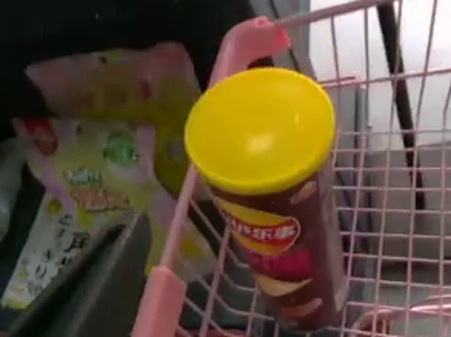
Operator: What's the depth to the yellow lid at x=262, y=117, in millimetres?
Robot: about 246 millimetres
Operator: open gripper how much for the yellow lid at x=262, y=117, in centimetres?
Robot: about 7.1 centimetres
